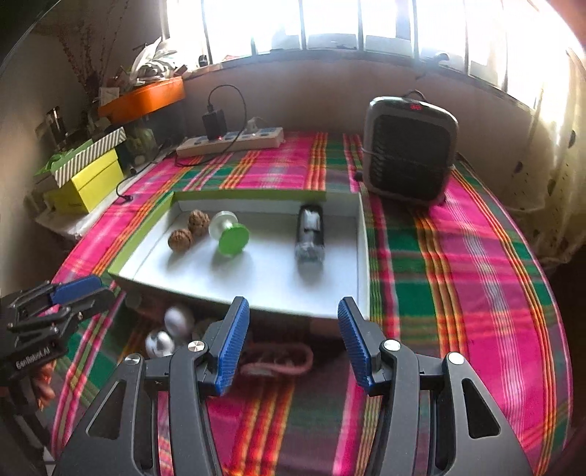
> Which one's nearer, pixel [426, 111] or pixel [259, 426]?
Pixel [259, 426].
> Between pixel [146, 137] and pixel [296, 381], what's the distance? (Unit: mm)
641 millimetres.
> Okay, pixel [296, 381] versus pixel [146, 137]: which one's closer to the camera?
Pixel [296, 381].
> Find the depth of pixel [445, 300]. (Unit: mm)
166 millimetres.
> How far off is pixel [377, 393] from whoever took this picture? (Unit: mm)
62 millimetres.
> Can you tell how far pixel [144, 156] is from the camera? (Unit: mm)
501 millimetres.
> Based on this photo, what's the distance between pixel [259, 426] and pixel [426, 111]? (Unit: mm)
325 millimetres.
